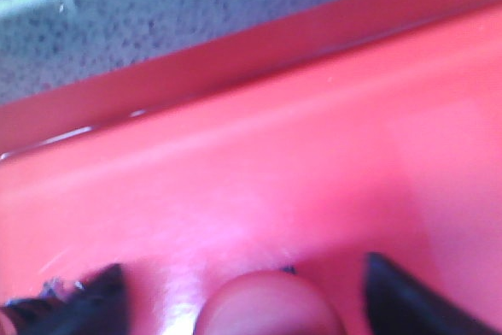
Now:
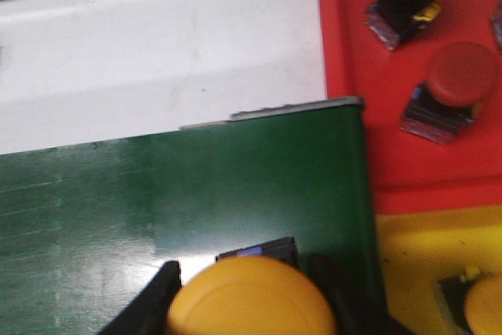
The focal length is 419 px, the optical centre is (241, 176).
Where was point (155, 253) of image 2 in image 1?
out of view
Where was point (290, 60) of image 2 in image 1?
out of view
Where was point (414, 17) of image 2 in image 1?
out of view
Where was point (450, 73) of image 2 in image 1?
out of view
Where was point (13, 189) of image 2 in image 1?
out of view
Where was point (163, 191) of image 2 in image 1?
out of view
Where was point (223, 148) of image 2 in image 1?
out of view
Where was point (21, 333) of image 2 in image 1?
out of view
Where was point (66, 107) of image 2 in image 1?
out of view
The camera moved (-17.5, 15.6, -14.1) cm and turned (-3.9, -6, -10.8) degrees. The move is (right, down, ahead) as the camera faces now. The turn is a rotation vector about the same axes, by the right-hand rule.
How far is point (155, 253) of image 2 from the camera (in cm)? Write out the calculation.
In image 1: out of view, so can't triangulate
Estimated depth ≈ 24.8 cm
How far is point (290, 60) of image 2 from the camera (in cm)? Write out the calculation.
In image 1: out of view, so can't triangulate
Estimated depth ≈ 33.6 cm
